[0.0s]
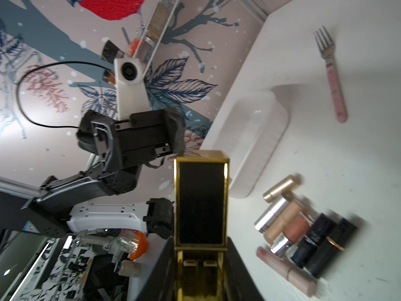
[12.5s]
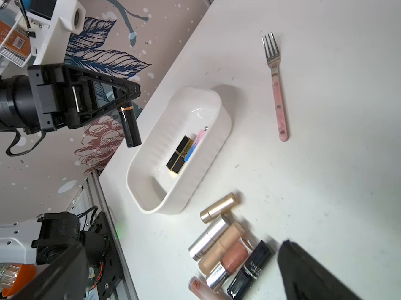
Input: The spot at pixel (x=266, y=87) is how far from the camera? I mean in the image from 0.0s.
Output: 19.0in
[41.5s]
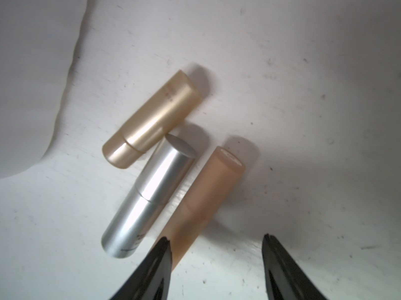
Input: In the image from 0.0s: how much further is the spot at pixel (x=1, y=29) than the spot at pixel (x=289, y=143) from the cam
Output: 6.7in
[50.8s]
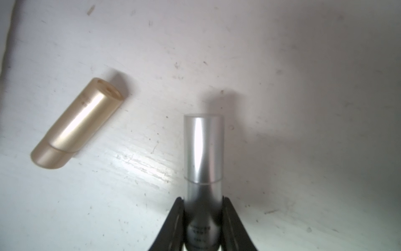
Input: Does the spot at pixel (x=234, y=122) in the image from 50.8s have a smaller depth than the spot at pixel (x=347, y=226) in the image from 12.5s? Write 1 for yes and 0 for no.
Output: 1
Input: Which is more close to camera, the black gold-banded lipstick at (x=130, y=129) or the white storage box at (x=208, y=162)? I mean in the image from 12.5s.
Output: the black gold-banded lipstick
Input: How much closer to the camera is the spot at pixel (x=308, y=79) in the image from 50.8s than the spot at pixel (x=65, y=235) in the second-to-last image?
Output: 1.6in
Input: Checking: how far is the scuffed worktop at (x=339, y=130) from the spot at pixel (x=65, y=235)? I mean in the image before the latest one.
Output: 7.9in
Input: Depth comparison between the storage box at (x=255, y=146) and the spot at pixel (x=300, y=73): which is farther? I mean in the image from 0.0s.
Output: the spot at pixel (x=300, y=73)
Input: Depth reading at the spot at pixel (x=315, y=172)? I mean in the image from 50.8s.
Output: 4.0in
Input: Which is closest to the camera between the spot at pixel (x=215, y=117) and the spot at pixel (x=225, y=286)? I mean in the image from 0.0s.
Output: the spot at pixel (x=225, y=286)
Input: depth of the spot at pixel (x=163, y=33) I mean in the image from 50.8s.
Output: 3.7in
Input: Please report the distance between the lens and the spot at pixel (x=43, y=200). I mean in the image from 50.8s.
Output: 4.2in
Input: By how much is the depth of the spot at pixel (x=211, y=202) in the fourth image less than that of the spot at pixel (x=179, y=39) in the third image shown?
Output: 1.1in
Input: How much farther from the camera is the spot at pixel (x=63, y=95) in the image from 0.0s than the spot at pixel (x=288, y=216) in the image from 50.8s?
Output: 19.6in
